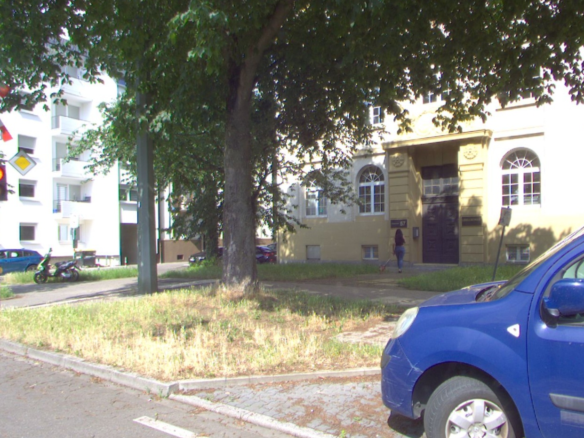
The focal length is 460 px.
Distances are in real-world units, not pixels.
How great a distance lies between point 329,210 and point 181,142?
9389mm

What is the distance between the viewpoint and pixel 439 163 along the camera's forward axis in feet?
66.0

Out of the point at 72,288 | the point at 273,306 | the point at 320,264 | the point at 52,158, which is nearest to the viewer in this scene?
the point at 273,306

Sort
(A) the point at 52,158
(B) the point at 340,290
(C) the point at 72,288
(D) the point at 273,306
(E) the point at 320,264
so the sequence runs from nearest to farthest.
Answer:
(D) the point at 273,306, (B) the point at 340,290, (C) the point at 72,288, (E) the point at 320,264, (A) the point at 52,158

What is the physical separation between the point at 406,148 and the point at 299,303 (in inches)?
521

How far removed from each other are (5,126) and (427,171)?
52.3 feet

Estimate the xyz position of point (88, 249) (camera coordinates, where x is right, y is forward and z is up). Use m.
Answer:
(-13.80, 32.45, -2.02)

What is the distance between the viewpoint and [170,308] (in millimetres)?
8841

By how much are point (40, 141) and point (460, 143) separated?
2778 cm

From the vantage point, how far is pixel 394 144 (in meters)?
20.4

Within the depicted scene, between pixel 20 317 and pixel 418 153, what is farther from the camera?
pixel 418 153

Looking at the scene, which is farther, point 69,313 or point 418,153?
point 418,153

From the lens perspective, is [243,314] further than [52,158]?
No

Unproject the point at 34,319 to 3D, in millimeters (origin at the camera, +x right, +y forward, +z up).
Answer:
(-3962, 7356, -1501)

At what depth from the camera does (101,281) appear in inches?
697

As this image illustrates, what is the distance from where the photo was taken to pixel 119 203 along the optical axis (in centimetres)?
3431

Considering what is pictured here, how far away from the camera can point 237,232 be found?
991cm

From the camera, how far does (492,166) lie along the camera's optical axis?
18425 millimetres

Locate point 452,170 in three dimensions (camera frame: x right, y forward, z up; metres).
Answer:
(7.07, 20.07, 2.07)

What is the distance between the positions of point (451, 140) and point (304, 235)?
28.9ft

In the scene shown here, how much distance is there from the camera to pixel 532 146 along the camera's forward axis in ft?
57.8

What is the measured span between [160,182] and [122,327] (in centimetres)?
1211

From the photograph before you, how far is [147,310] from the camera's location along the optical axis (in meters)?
8.40
